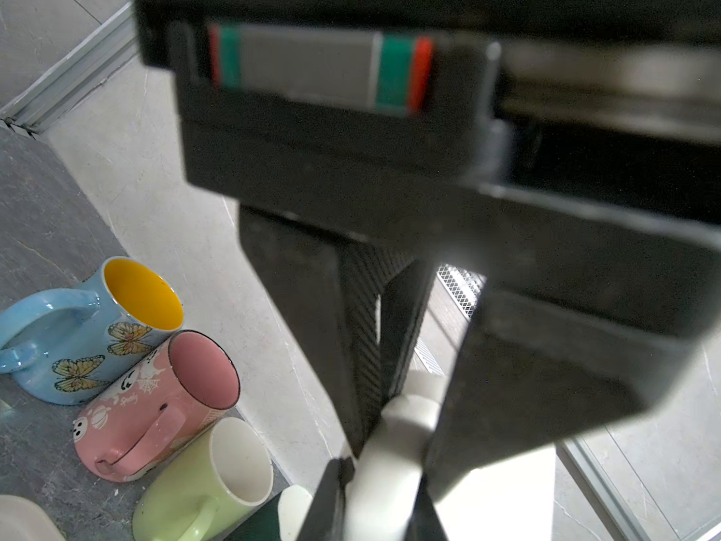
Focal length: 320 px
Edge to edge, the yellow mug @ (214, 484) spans 7 cm.
